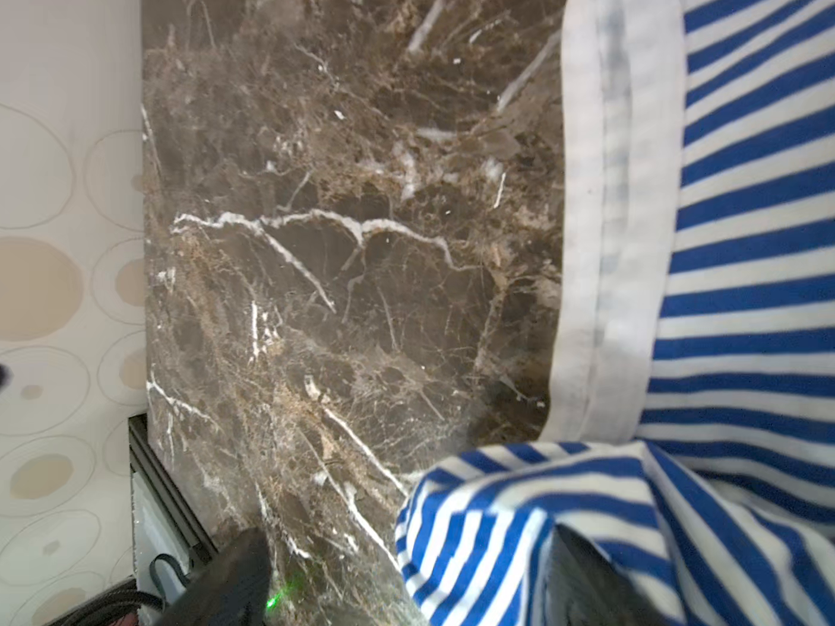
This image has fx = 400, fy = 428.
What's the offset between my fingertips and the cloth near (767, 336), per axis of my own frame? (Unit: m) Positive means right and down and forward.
(0.074, -0.048, 0.011)
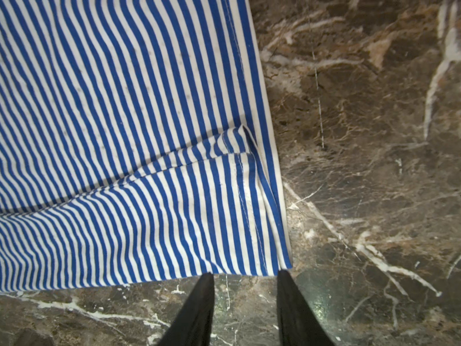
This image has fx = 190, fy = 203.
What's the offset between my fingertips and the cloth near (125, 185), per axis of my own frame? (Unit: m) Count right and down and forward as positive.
(-0.101, -0.006, 0.077)
